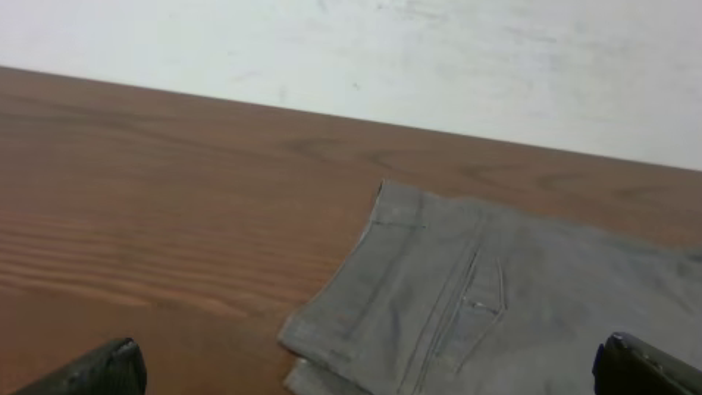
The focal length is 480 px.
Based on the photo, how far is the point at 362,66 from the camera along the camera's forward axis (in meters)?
0.574

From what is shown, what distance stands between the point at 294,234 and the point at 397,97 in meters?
0.272

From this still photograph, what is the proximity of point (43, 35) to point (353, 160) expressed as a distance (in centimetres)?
38.4

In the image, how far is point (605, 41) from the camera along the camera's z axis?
0.559 meters

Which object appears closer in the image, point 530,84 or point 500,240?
point 500,240

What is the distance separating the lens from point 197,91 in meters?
0.589

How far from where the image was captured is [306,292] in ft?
1.126

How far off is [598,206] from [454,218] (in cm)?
18.9

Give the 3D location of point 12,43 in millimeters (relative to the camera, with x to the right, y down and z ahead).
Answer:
(-388, -177, 557)

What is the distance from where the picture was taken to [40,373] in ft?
0.866

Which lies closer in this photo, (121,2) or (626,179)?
(121,2)

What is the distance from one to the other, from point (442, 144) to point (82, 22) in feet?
1.438

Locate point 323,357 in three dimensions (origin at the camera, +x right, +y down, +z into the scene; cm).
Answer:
(-1.7, 10.0, 29.9)

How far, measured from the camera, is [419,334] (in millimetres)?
326

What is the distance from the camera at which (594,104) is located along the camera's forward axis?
60.1 centimetres

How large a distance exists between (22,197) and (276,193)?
0.654 ft

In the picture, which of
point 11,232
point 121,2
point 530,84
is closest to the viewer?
point 11,232

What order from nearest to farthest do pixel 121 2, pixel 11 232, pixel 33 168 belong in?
pixel 11 232
pixel 33 168
pixel 121 2

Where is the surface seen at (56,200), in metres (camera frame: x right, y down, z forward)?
(-0.234, 0.002, 0.388)

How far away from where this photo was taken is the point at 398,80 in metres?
0.583

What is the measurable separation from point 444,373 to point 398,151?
11.82 inches

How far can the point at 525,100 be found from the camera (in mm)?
598

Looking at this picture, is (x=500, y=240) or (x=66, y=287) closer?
(x=66, y=287)
